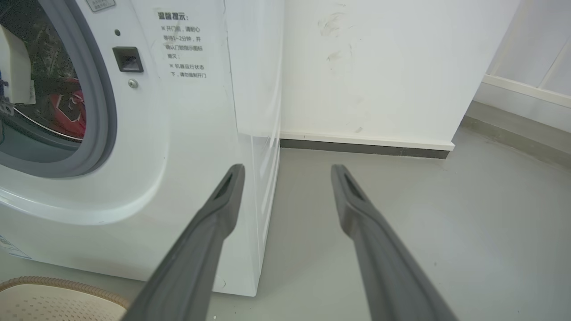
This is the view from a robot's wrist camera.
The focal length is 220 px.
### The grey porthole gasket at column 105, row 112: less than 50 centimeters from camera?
yes

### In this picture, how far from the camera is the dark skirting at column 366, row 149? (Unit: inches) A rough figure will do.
Roughly 36 inches from the viewpoint.

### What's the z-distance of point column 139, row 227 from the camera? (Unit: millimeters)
Somewhere near 325 millimeters.

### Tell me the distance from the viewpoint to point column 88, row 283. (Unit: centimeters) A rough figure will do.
Close to 48 centimeters.

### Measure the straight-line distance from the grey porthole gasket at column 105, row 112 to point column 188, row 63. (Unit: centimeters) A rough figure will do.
13 centimeters

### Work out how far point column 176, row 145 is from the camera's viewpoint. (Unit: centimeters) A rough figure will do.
Looks like 23 centimeters.

